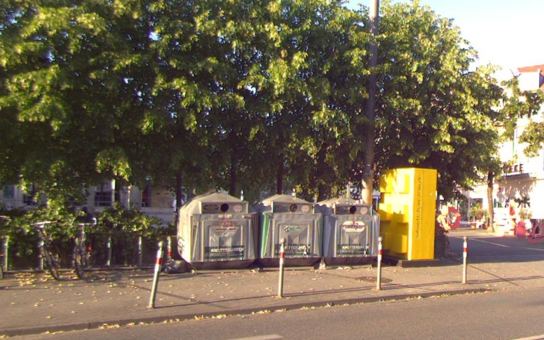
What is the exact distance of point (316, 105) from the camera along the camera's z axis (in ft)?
41.3

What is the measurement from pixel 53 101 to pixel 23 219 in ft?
8.38

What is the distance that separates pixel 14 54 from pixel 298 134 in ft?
19.1

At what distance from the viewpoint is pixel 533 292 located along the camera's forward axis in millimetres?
8875

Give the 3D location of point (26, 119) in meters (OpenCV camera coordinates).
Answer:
(-4.72, -0.91, 10.90)

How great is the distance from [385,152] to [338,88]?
8.84 ft

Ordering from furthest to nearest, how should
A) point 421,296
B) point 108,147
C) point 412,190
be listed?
point 412,190
point 108,147
point 421,296

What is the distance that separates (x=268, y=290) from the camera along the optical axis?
871 cm

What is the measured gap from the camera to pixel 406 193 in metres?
12.7

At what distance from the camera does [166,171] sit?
1233 cm

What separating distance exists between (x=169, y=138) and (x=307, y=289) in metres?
5.19

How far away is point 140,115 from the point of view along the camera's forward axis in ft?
36.9

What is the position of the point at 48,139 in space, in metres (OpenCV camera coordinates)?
(-4.57, -0.58, 11.53)

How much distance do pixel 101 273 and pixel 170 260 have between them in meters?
1.35

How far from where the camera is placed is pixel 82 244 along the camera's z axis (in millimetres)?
11508

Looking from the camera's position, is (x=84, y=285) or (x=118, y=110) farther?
(x=118, y=110)

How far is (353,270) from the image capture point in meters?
10.9

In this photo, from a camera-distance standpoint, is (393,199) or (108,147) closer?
(108,147)

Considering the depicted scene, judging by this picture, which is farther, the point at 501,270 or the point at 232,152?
the point at 232,152

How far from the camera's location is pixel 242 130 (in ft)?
43.6

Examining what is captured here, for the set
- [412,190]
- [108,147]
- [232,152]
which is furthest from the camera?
[232,152]

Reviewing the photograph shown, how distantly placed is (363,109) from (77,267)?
7.69 metres

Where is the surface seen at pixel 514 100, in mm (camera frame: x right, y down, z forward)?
(15550, -4347, 31474)
